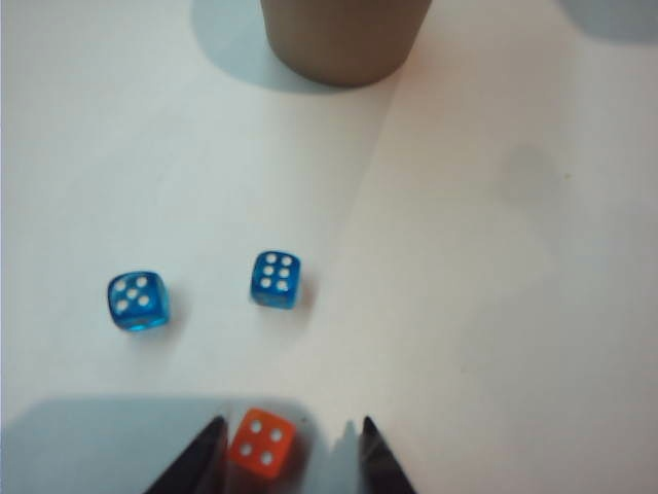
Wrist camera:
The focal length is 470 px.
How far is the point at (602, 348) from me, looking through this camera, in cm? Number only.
13.1
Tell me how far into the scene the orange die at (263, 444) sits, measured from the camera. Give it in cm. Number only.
10.2
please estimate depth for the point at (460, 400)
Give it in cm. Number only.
12.1
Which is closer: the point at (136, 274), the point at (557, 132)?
point at (136, 274)
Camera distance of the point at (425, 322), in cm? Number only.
12.9
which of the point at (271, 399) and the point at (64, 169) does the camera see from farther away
point at (64, 169)
